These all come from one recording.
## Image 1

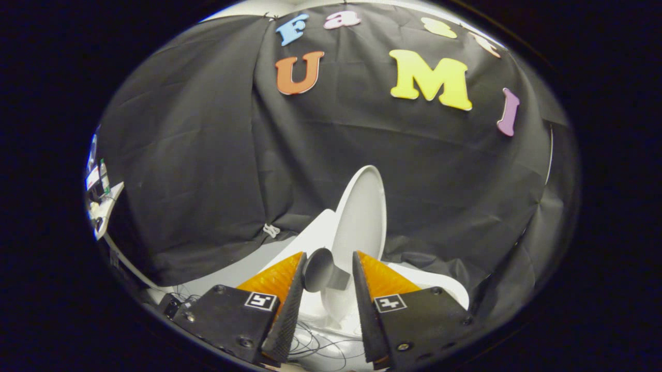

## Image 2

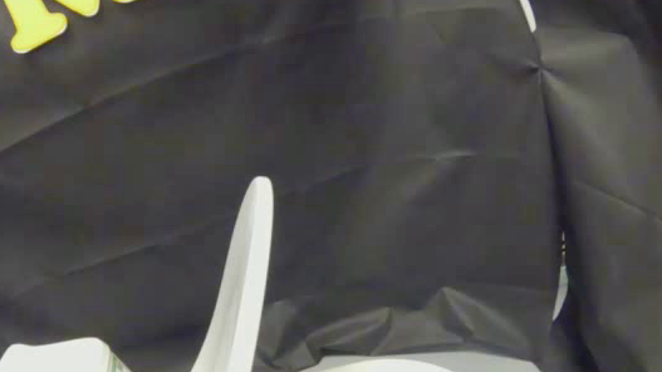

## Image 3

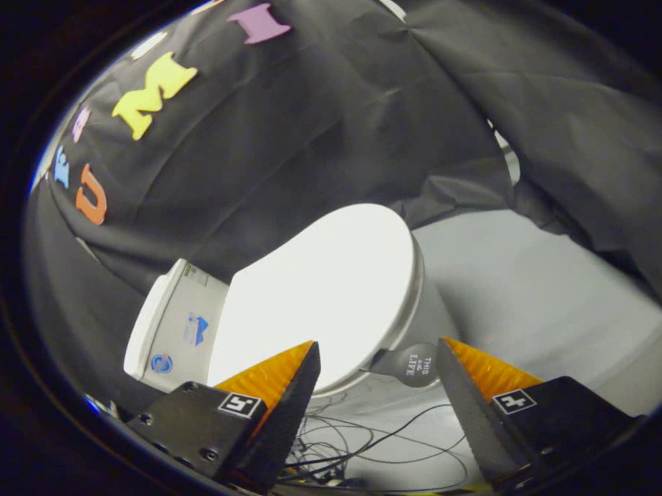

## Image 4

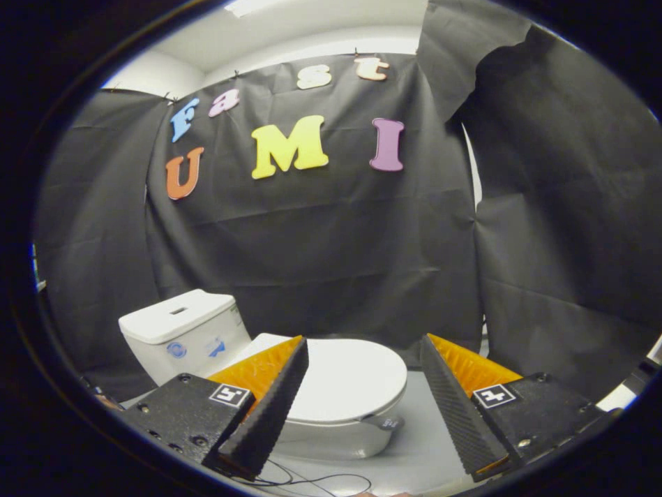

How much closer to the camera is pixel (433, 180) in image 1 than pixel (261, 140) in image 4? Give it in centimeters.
24.2
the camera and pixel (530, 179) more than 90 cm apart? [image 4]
No.
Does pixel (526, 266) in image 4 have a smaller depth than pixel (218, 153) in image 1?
Yes.
